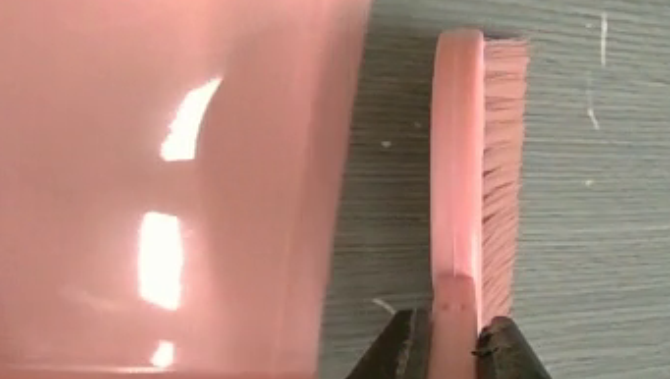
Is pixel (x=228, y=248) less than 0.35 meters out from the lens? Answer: yes
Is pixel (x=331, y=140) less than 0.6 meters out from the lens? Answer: yes
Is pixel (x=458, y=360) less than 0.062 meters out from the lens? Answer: no
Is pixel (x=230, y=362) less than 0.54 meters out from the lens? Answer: yes
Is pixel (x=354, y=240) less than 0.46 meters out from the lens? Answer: yes
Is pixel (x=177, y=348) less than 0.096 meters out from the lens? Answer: no
